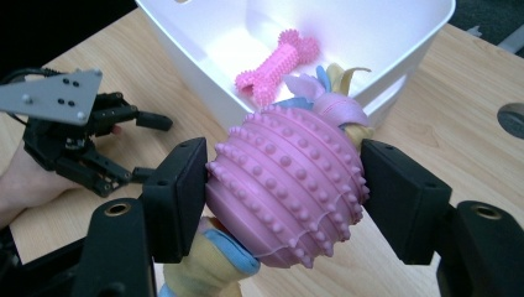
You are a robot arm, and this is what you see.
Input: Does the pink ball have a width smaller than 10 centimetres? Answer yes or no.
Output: yes
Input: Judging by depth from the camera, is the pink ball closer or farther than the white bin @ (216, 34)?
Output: closer
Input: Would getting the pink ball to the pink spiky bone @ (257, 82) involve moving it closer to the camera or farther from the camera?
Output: farther
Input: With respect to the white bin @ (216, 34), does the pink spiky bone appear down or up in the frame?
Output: down
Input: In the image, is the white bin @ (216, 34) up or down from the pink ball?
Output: up
